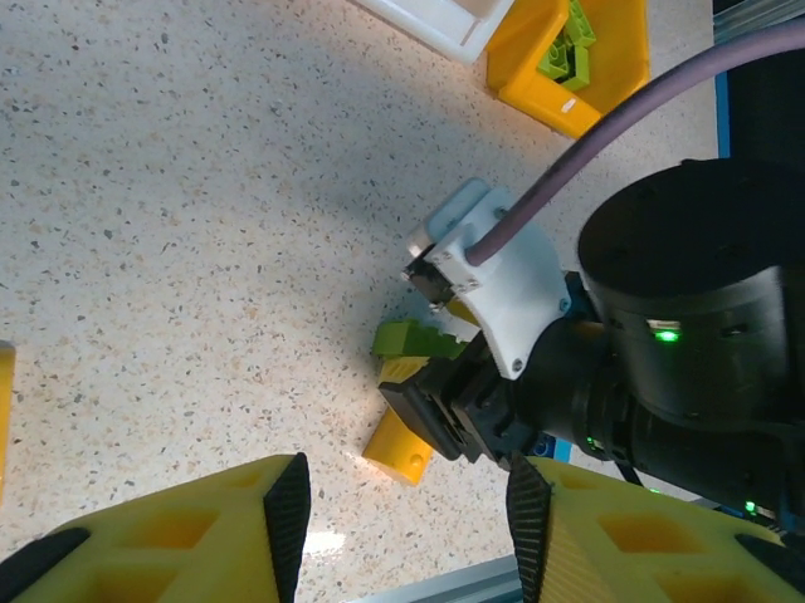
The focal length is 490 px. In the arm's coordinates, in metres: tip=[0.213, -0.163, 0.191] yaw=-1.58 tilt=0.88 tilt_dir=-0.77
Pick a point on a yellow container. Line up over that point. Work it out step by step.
Yellow container: pixel (532, 24)
Where the gripper would land: (169, 406)
Offset right in the image: about 0.213 m
Offset up in the image: about 0.262 m
Image right, in the arm's axes = (cos(yaw), sin(yaw)) = (cos(-1.58), sin(-1.58)) = (-0.009, -1.000)
Image up, in the arm's axes = (-sin(yaw), cos(yaw)) = (1.000, -0.009)
Move = offset right * image right + offset up * image up = 0.213 * (-0.009, -1.000) + 0.262 * (1.000, -0.009) = (0.260, -0.215) m
Target = tip + move = (0.213, -0.163) + (0.260, -0.215) = (0.473, -0.378) m
Length of the move = sqrt(0.260^2 + (-0.215)^2) = 0.337 m
Already lined up (within 0.02 m)? 0.337 >= 0.02, so no
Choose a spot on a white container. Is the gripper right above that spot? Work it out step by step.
White container: pixel (457, 28)
Where the gripper would land: (169, 406)
Offset right in the image: about 0.152 m
Offset up in the image: about 0.240 m
Image right, in the arm's axes = (cos(yaw), sin(yaw)) = (cos(-1.58), sin(-1.58)) = (-0.009, -1.000)
Image up, in the arm's axes = (-sin(yaw), cos(yaw)) = (1.000, -0.009)
Move = offset right * image right + offset up * image up = 0.152 * (-0.009, -1.000) + 0.240 * (1.000, -0.009) = (0.239, -0.154) m
Target = tip + move = (0.213, -0.163) + (0.239, -0.154) = (0.452, -0.317) m
Length of the move = sqrt(0.239^2 + (-0.154)^2) = 0.284 m
Lined up (within 0.02 m)? 0.284 >= 0.02, so no
